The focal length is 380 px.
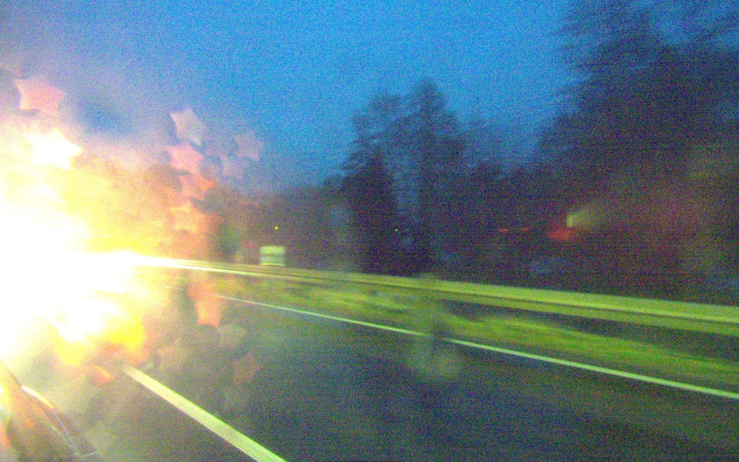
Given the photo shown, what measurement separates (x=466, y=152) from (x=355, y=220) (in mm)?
28705

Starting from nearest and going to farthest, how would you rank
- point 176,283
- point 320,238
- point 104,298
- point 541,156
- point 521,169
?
point 104,298 < point 176,283 < point 521,169 < point 541,156 < point 320,238

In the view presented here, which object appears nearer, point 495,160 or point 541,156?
point 495,160

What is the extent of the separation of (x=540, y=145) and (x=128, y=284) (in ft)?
136

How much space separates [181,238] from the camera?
177 ft

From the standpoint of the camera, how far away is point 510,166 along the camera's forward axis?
33.8 meters

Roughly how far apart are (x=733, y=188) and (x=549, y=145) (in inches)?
798

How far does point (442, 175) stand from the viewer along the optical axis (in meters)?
39.6

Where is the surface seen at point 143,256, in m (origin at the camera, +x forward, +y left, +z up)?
(10.29, 5.91, -0.69)

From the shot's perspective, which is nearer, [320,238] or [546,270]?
[546,270]

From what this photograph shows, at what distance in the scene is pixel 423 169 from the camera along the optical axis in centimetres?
4717

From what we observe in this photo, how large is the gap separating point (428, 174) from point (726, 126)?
29758mm

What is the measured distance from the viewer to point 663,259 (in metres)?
36.3

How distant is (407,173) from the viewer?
49319 mm

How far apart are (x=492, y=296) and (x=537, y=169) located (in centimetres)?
1371

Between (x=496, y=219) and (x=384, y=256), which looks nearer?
(x=496, y=219)

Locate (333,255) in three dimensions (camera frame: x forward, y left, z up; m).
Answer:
(63.50, 5.01, -4.17)

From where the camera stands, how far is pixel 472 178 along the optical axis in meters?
29.6

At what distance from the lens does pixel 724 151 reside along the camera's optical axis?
17.6 m

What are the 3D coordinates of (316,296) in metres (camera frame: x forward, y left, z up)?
(42.71, 5.28, -7.22)

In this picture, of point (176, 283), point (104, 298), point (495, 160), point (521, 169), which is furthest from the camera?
point (521, 169)

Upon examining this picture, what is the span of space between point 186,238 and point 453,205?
39.1 m

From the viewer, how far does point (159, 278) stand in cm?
1397
